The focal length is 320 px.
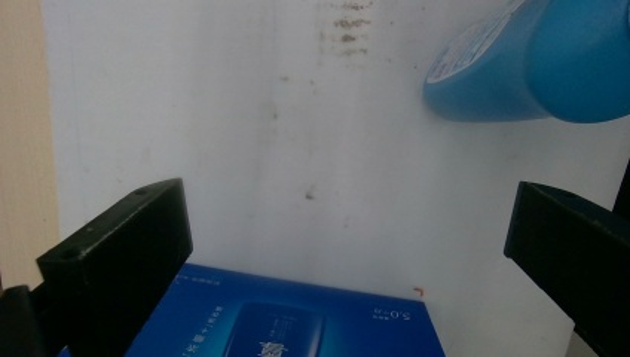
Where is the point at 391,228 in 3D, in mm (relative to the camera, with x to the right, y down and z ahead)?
(68, 44, 290)

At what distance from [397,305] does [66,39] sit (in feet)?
1.226

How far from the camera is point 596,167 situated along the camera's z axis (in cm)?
26.4

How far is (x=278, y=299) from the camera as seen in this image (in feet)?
0.904

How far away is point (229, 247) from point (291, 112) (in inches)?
5.54

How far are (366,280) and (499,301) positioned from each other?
4.91 inches

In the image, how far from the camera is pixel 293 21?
0.260m

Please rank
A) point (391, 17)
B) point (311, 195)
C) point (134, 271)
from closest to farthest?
point (134, 271)
point (391, 17)
point (311, 195)

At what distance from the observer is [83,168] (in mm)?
303

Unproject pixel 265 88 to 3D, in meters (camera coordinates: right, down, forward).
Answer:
(-0.043, -0.077, 0.273)

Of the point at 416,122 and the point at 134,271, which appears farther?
the point at 416,122

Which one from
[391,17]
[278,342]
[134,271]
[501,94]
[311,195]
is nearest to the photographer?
[134,271]

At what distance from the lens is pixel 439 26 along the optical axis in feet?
0.825

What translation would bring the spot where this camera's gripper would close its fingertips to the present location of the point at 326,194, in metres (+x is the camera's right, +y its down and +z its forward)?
(0.000, 0.006, 0.175)

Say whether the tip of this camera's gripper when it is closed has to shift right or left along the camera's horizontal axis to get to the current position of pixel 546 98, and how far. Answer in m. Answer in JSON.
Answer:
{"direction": "right", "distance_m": 0.076}

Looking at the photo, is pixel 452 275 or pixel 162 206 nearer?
pixel 162 206

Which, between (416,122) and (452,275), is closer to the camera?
(416,122)

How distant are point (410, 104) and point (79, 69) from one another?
291 mm

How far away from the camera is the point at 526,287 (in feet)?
0.958

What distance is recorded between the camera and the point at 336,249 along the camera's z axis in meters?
0.298

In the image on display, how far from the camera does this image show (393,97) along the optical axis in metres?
0.266

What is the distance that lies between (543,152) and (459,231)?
0.093m

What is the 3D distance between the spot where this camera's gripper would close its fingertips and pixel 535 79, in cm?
8.5

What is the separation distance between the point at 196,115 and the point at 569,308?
0.279 m

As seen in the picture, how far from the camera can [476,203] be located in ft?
0.914

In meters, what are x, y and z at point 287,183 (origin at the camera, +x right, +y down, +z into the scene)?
(-0.025, 0.004, 0.289)

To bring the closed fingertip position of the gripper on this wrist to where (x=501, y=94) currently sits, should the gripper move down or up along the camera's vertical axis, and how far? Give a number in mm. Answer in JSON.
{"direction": "up", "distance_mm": 45}
